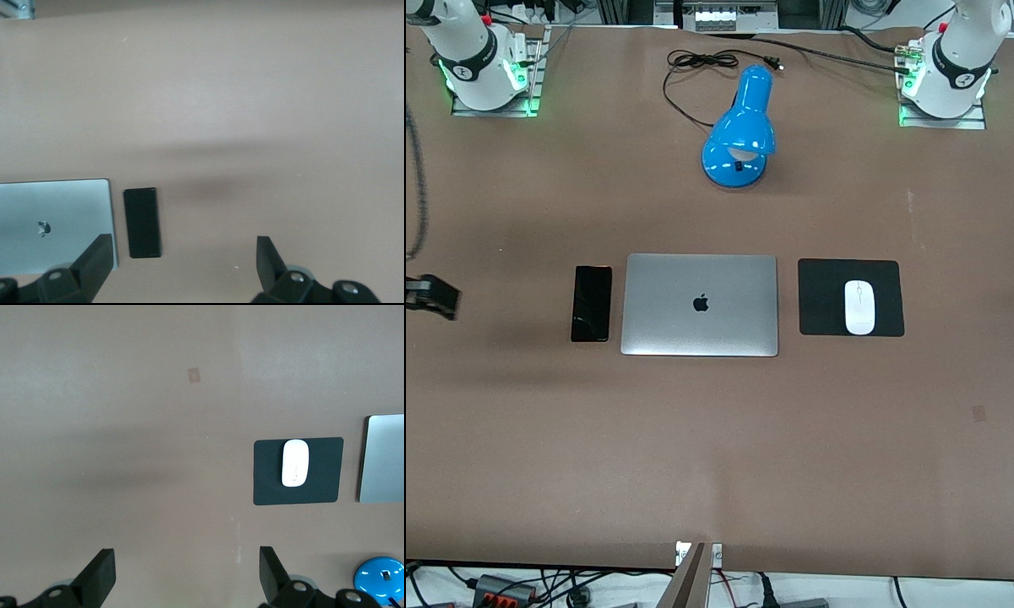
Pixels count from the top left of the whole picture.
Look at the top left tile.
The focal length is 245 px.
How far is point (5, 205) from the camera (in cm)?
53.6
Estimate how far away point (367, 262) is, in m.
0.54
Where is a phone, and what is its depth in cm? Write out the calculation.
Position in the image: (143, 222)
Opposite edges: (139, 188), (146, 257)
Span in pixels = sqrt((146 - 139)^2 + (257 - 188)^2) = 69 px
Real span ≈ 15.9 cm
Depth = focal length * real span / span in pixels = 245 * 15.9 / 69 = 56.5 cm
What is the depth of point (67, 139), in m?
0.53
